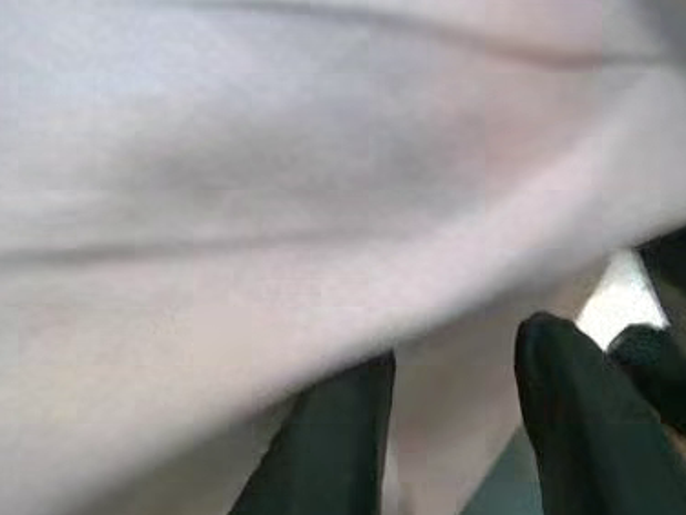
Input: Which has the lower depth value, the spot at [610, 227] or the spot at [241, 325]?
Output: The spot at [241, 325].
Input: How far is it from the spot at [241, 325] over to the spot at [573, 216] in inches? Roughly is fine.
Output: About 2 inches.
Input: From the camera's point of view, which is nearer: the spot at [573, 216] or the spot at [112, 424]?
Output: The spot at [112, 424].
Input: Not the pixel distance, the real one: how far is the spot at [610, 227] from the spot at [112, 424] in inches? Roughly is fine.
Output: About 3 inches.
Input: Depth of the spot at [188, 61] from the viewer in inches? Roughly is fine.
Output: About 3 inches.
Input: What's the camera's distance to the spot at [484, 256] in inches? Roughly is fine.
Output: About 4 inches.
